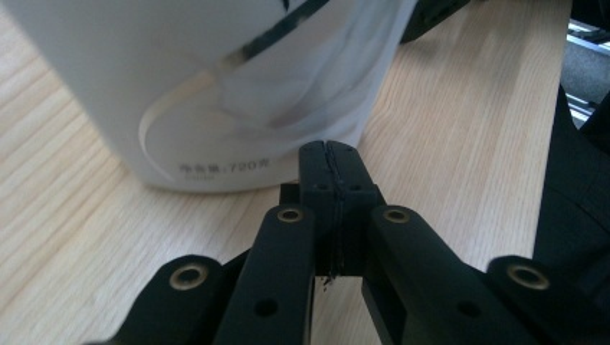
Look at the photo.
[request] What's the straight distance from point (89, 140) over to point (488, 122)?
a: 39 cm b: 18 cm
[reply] b
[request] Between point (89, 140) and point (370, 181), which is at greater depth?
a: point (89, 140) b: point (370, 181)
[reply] a
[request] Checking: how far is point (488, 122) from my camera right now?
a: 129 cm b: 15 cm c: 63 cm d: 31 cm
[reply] b
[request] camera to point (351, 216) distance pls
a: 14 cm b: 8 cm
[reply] b
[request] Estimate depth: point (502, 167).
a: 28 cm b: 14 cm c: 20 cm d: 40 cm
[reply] b
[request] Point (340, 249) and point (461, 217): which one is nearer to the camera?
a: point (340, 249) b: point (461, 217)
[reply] a
